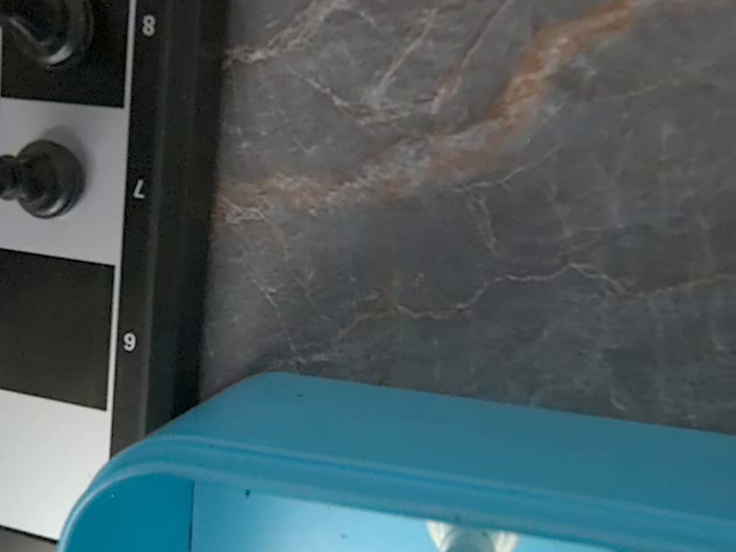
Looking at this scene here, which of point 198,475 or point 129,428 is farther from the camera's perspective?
point 129,428

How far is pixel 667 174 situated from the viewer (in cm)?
14.5

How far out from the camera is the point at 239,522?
16.5 cm

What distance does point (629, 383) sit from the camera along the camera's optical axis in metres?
0.15

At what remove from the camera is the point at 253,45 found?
0.522 feet

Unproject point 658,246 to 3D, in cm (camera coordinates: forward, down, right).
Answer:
(14.6, -0.5, 5.7)

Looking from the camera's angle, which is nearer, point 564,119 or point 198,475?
point 198,475

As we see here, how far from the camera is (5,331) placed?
15.8cm

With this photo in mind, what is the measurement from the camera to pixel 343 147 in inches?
6.18

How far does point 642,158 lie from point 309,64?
0.07 meters

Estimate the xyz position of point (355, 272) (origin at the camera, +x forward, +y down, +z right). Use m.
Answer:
(0.158, 0.000, -0.004)

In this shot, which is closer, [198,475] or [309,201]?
[198,475]

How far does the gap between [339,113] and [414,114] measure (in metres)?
0.02

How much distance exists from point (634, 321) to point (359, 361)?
58 mm

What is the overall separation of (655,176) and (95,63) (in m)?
0.12

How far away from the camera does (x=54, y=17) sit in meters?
0.14

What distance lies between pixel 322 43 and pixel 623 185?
0.07 metres

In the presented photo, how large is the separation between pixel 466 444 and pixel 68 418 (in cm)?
9.3

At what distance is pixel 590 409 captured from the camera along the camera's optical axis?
15.1 centimetres

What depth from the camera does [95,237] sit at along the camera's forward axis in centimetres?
15.2

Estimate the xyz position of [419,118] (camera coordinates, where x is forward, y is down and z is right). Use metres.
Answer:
(0.153, -0.031, 0.010)
